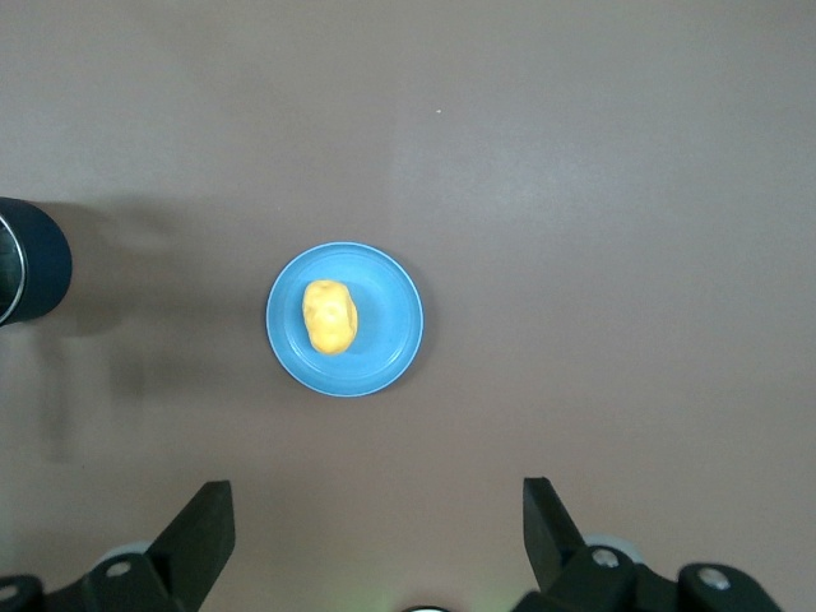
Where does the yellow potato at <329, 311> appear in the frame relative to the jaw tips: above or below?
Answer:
above
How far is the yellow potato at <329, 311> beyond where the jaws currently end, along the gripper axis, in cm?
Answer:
42.4 cm
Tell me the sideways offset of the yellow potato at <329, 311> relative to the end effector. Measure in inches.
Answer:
3.2 in to the left
